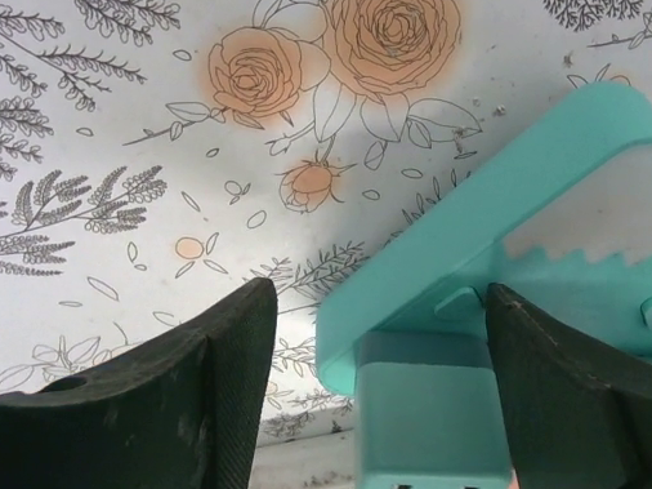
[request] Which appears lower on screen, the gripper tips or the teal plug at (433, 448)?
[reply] the teal plug at (433, 448)
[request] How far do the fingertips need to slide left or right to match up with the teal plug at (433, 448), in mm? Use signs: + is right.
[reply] 14
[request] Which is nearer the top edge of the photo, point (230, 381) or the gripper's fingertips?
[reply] the gripper's fingertips
